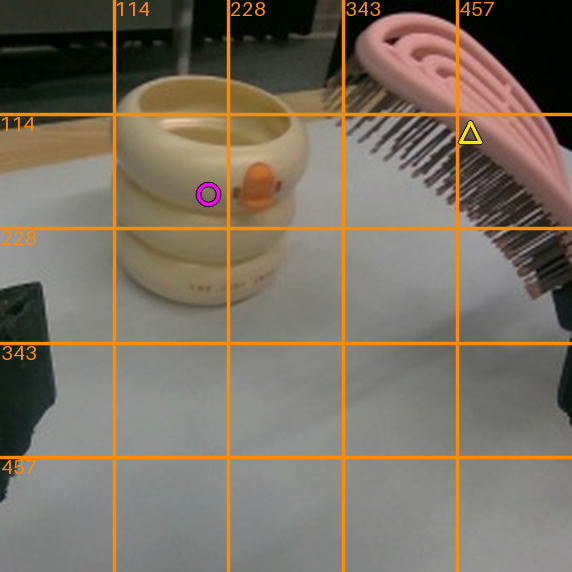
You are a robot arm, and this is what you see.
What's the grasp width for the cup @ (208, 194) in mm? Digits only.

94

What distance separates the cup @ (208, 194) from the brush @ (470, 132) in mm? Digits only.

119

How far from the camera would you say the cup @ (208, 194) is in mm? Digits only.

241

